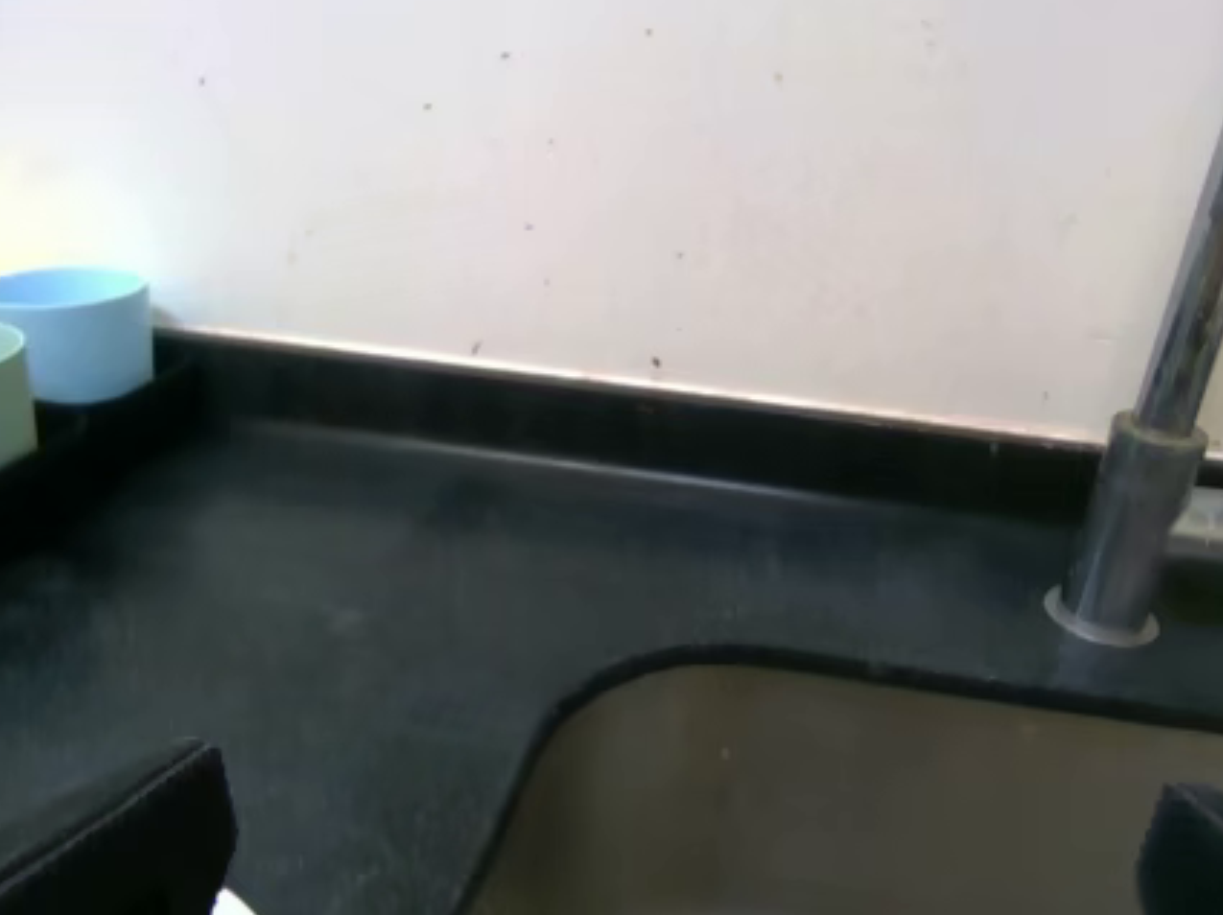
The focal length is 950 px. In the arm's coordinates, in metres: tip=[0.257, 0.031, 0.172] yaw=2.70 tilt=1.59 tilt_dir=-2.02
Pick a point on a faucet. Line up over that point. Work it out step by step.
Faucet: pixel (1207, 332)
Spot straight below the gripper: below the picture
Error right in the picture ≈ 0.189 m
Error up in the picture ≈ 0.265 m
Picture right, in the arm's axes = (cos(yaw), sin(yaw)) = (cos(2.70), sin(2.70)) = (-0.904, 0.427)
Picture up, in the arm's axes = (-sin(yaw), cos(yaw)) = (-0.427, -0.904)
Move = error right × picture right + error up × picture up = 0.189 × (-0.904, 0.427) + 0.265 × (-0.427, -0.904) = (-0.284, -0.159) m
Goal = tip + move = (0.257, 0.031) + (-0.284, -0.159) = (-0.027, -0.128) m
Distance to move = √((-0.284)² + (-0.159)²) = 0.325 m
Lined up to begin with (within 0.02 m)? 0.325 ≥ 0.02, so no
